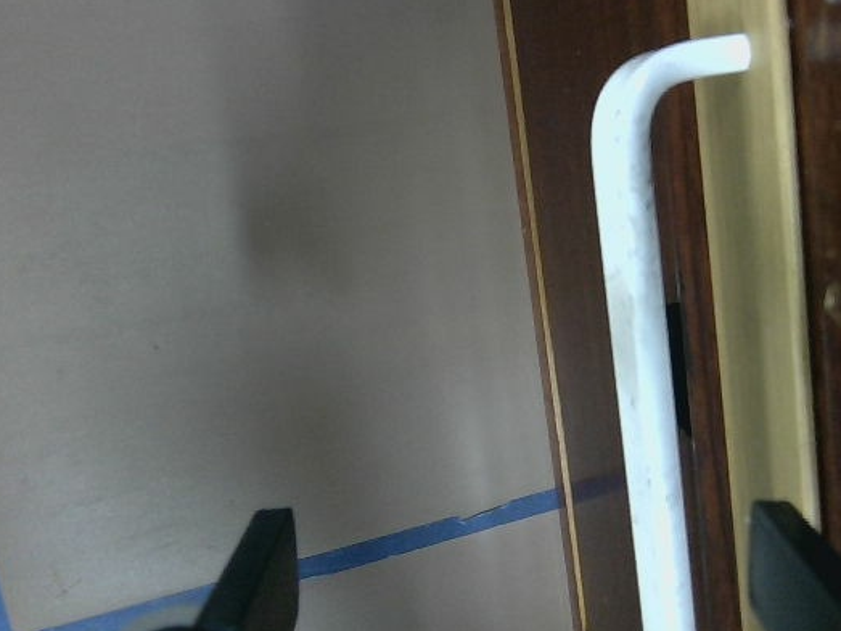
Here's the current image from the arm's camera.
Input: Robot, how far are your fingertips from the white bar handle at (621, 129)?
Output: That's about 8.5 cm.
